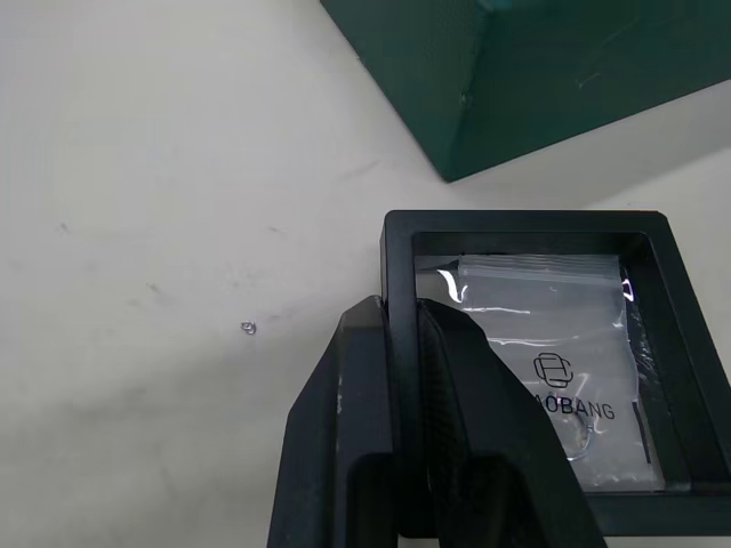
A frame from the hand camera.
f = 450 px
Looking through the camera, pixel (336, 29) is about 17.4 cm away.
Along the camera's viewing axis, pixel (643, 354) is 9.6 cm out.
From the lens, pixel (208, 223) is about 13.1 cm away.
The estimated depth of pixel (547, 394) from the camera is 9.3 cm.
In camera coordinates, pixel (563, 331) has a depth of 9.9 cm.
